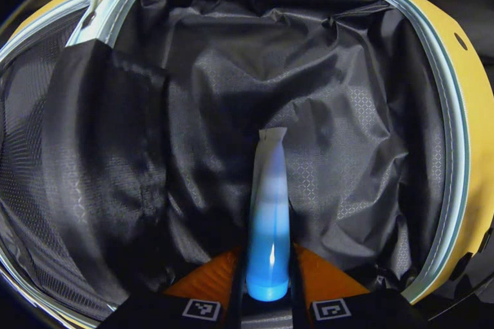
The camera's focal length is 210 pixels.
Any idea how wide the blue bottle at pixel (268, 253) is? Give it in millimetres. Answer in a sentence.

Edge to edge, the blue bottle at pixel (268, 253) spans 22 millimetres.

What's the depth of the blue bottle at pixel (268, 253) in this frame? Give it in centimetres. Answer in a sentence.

The blue bottle at pixel (268, 253) has a depth from the camera of 10.8 centimetres.

